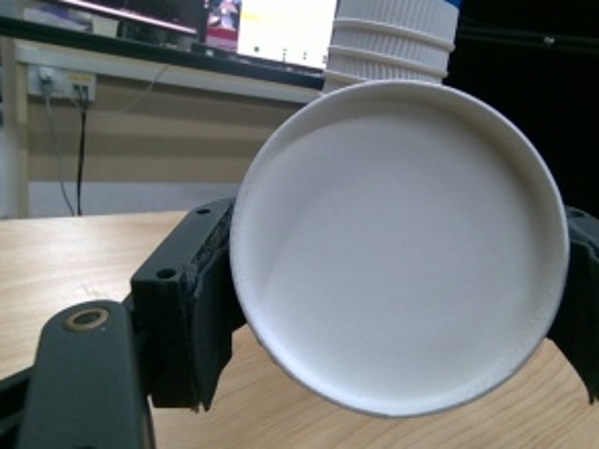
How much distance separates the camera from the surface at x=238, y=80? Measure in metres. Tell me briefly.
About 1.63 m from the camera.
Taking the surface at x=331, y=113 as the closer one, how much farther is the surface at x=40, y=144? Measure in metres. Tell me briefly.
I'd say 1.30 m.
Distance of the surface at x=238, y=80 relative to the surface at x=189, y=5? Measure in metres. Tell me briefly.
Estimated: 0.48 m.
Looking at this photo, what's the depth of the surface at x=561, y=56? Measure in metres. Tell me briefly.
Looks like 0.80 m.
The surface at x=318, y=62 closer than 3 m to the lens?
Yep.
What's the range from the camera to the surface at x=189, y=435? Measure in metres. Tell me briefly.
About 0.24 m.
